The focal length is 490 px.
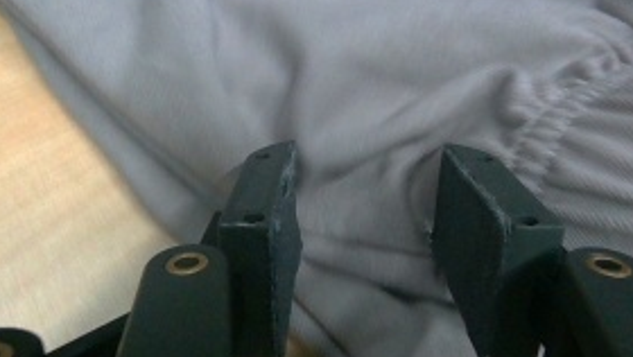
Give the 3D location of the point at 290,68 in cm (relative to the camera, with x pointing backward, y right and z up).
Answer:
(-12.7, -0.7, 2.8)

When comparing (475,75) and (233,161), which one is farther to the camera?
(475,75)

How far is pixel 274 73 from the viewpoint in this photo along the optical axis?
4.98 inches

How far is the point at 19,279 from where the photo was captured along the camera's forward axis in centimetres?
10.9

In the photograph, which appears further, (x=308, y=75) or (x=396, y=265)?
(x=308, y=75)

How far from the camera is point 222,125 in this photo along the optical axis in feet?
0.357

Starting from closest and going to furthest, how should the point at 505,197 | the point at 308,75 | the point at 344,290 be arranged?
1. the point at 505,197
2. the point at 344,290
3. the point at 308,75

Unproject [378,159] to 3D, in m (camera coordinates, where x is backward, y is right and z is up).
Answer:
(-0.109, 0.014, 0.004)

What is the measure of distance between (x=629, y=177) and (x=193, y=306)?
92 millimetres

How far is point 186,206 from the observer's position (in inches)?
4.08

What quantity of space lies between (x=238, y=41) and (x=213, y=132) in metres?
0.036

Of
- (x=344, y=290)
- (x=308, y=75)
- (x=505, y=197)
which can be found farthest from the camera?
(x=308, y=75)

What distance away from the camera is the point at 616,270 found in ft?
0.228

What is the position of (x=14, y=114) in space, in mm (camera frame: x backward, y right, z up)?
(-126, -77, 17)

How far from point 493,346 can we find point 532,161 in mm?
49

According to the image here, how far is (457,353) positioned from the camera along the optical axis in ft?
0.297

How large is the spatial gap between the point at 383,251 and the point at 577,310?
0.141ft

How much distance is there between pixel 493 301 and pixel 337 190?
4.2cm

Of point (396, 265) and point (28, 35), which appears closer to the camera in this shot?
point (396, 265)

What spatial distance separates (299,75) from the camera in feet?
0.403

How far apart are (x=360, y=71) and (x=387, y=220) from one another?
1.79 inches

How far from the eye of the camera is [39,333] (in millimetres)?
105

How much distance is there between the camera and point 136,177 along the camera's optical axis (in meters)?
0.107
